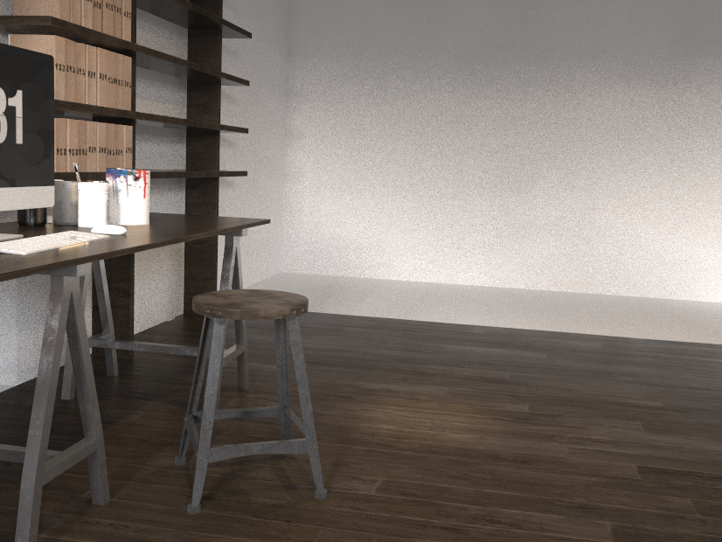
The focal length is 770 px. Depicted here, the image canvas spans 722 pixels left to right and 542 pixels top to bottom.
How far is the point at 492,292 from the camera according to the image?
5670 millimetres

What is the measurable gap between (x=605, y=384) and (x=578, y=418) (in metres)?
0.53

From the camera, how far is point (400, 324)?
4.38 metres

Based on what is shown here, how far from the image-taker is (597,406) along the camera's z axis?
3.00 meters

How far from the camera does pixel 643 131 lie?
5578 mm

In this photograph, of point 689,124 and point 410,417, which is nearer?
point 410,417

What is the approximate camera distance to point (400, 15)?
581 cm

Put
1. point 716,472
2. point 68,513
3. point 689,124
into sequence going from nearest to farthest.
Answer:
point 68,513 < point 716,472 < point 689,124

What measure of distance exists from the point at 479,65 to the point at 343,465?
4130mm

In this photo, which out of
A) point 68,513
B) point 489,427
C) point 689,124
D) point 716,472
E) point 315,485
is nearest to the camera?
point 68,513

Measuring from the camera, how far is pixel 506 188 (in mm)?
5825

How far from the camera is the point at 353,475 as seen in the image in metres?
2.26

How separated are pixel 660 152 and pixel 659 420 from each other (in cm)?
324

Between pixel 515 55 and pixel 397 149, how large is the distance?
44.2 inches

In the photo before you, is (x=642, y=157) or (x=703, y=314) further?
(x=642, y=157)

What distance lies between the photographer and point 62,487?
83.0 inches

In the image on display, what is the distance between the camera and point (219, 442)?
8.13ft

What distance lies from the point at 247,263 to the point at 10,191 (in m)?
3.34

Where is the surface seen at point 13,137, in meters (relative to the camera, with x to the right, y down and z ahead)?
(-0.95, -0.37, 2.13)

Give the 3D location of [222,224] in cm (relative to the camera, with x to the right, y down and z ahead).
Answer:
(-49, -17, 277)

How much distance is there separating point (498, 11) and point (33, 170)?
14.0ft

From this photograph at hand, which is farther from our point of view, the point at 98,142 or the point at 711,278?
the point at 711,278

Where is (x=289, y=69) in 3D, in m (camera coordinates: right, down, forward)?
(-0.56, -1.58, 6.04)
